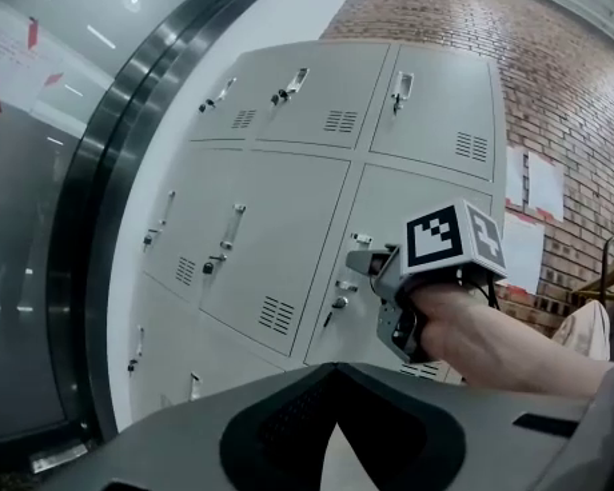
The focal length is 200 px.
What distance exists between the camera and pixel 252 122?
20.42 inches

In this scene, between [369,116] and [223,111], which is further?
[223,111]

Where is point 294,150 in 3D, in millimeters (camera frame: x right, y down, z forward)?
(-33, -221, 450)

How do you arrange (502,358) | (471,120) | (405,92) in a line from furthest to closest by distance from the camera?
(405,92) > (471,120) > (502,358)

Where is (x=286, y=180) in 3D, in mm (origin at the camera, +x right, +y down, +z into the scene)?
(-47, -143, 440)

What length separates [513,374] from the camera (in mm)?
89

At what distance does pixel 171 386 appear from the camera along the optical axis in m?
0.47

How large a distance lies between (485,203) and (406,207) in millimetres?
158

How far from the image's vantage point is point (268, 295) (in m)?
0.41

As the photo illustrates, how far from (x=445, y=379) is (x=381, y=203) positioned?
1.157 ft

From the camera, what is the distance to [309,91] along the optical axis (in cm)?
47.7

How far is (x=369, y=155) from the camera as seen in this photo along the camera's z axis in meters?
0.39

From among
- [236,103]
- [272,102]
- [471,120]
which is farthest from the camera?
[236,103]

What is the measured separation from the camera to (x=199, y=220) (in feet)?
1.68

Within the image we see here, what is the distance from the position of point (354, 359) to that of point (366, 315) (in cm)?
8.7

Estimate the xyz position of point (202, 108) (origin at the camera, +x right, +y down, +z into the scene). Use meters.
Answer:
(-0.354, -0.448, 0.574)

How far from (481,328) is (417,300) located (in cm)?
6.3

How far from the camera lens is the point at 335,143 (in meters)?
0.42

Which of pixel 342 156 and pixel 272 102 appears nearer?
pixel 342 156

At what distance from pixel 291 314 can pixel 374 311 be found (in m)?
0.16

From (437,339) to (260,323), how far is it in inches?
13.42

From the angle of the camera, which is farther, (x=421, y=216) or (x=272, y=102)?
(x=272, y=102)

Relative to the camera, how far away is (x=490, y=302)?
13.4cm
